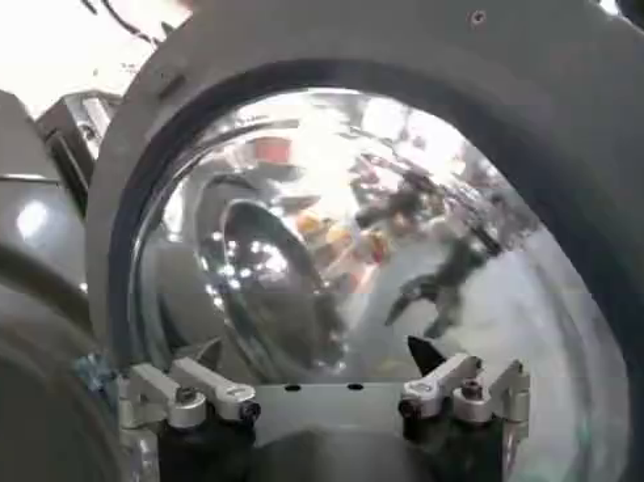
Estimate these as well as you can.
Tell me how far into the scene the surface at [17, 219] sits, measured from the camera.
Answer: 46.1 centimeters
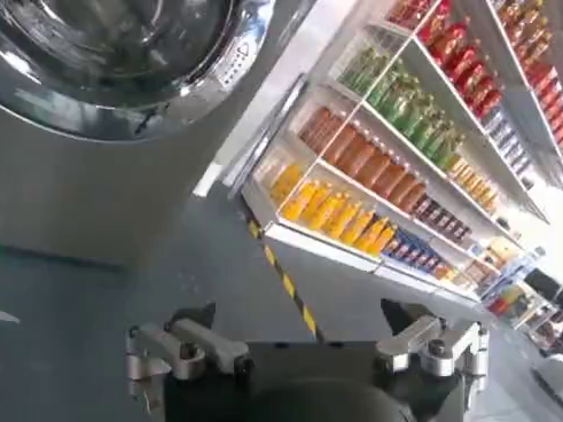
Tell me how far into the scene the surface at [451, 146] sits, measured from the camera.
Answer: 194.2 centimeters
